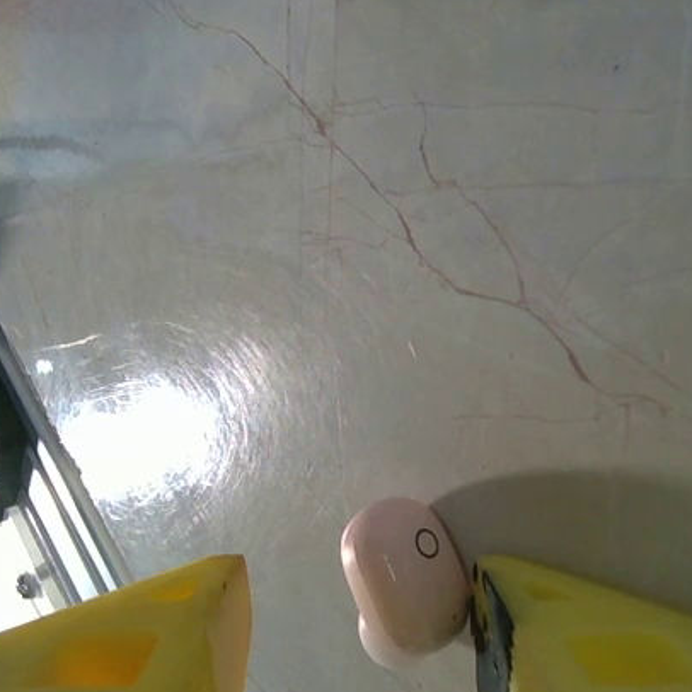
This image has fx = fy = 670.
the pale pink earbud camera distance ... 4 inches
